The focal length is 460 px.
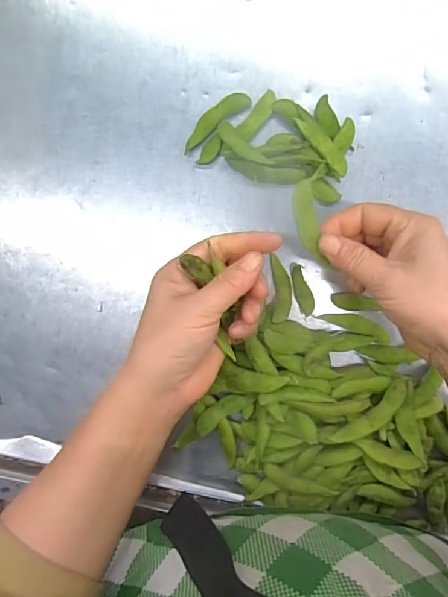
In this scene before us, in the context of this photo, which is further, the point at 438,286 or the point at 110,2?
the point at 110,2

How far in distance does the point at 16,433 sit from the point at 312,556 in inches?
11.00

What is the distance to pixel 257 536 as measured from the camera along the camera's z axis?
310 mm

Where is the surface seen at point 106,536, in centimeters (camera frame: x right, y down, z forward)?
(-7.3, 14.8, 28.5)

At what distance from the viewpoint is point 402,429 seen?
356mm

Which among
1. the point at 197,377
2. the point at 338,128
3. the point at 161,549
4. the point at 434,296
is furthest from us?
the point at 338,128

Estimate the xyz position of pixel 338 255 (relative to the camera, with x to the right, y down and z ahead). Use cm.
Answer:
(7.4, -2.8, 29.6)

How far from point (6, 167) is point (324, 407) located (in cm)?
32.9

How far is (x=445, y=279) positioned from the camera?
10.60 inches

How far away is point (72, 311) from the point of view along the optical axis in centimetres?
39.7

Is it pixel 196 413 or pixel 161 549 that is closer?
pixel 161 549

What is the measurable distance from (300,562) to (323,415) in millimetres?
108

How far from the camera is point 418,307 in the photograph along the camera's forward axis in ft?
0.88

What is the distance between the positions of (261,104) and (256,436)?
268 millimetres

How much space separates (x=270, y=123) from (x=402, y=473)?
11.74 inches

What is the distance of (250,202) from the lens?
38.4 cm

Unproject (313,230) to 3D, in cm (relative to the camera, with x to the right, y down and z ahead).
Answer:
(5.8, -4.5, 30.0)

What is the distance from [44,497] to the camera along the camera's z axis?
0.886ft

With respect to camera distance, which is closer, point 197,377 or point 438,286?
point 438,286

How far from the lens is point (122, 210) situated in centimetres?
38.9

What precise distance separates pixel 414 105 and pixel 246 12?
6.02 inches

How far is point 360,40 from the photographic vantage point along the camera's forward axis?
0.36 metres

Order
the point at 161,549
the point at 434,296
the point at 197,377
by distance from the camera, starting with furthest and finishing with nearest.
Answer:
the point at 161,549 > the point at 197,377 > the point at 434,296
